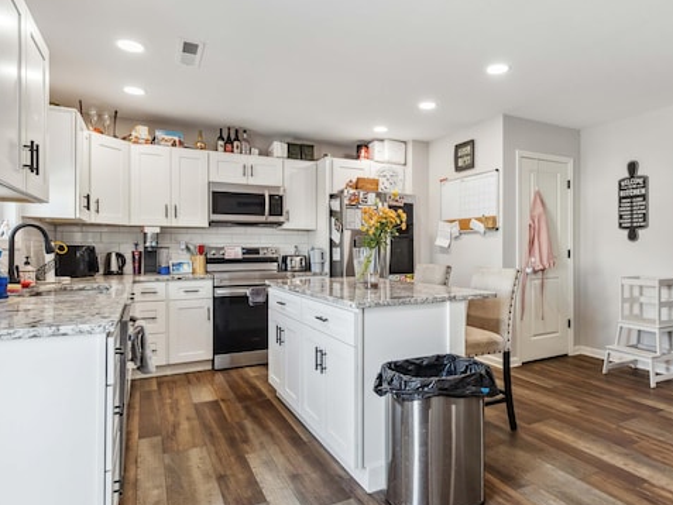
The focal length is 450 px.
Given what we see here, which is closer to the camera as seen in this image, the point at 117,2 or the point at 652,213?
the point at 117,2

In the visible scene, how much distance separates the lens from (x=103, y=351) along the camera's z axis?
5.00 ft

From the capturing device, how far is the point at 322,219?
4.90 m

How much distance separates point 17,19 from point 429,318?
2084 mm

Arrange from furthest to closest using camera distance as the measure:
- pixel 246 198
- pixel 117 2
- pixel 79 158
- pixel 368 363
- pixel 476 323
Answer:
pixel 246 198 > pixel 79 158 > pixel 476 323 > pixel 117 2 > pixel 368 363

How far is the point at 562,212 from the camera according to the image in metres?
4.47

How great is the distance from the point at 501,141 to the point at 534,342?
1985 millimetres

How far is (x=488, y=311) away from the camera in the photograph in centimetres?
285

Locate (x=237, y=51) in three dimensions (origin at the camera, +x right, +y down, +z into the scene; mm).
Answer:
(-624, -1294, 3031)

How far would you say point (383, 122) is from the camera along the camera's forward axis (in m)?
4.48

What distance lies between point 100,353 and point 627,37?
3.17m

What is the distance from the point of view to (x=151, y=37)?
114 inches

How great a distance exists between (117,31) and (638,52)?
3.23m

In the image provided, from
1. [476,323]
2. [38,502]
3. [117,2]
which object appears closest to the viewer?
[38,502]

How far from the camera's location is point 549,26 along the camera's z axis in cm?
252

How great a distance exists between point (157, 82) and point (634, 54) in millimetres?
3394

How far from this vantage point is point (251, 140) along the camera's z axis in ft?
16.7

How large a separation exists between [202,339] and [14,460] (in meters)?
2.86

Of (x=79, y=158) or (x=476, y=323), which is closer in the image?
(x=476, y=323)

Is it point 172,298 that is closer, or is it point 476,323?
point 476,323

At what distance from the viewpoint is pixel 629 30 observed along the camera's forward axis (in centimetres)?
251

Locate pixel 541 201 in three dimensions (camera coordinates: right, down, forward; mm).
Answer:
(2028, -506, 4282)

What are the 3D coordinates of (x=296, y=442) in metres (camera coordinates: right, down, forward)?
(-0.22, 1.11, 2.60)
